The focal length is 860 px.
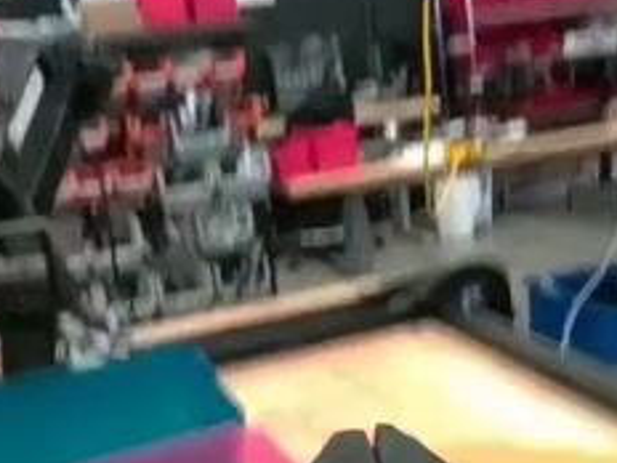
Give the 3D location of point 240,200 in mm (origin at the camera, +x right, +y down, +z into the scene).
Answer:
(-182, -76, 2302)

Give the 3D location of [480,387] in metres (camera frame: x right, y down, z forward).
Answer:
(0.128, 0.117, 0.639)

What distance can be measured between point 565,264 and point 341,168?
4.803 feet

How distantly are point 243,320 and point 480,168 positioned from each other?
69.69 inches

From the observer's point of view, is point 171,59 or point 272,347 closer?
point 272,347

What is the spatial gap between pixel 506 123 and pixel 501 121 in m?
0.116

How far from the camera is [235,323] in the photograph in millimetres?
845

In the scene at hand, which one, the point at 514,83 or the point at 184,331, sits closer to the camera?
the point at 184,331

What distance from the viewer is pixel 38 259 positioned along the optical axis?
0.547 m

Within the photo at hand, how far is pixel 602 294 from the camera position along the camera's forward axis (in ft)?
9.615

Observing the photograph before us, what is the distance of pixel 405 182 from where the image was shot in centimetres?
244.1

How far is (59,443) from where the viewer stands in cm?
59.4

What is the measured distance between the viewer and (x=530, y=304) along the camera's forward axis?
2933 mm

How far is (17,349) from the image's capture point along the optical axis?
697mm

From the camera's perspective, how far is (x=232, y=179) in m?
2.279

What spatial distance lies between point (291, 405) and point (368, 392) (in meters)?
0.060

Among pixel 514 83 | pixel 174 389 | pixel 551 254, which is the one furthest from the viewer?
pixel 551 254

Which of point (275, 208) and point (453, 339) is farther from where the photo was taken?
point (275, 208)

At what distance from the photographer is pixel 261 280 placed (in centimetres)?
240.7

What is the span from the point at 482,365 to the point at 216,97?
5.631ft

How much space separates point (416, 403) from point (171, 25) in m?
1.804

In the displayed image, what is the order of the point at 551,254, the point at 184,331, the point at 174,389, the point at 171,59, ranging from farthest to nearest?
1. the point at 551,254
2. the point at 171,59
3. the point at 184,331
4. the point at 174,389

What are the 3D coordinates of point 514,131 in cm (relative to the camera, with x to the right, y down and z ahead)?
(65.4, -31.1, 280.6)
